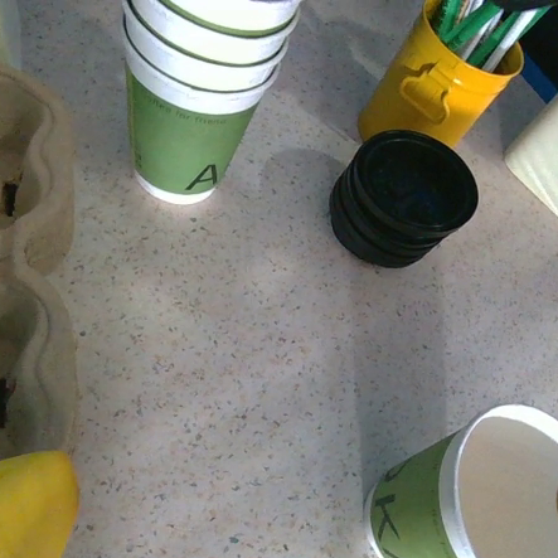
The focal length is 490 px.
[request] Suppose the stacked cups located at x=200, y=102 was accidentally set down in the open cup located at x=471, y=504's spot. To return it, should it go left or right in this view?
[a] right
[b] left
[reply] [b] left
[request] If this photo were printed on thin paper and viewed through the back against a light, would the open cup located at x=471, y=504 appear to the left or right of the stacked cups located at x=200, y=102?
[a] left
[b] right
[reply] [a] left
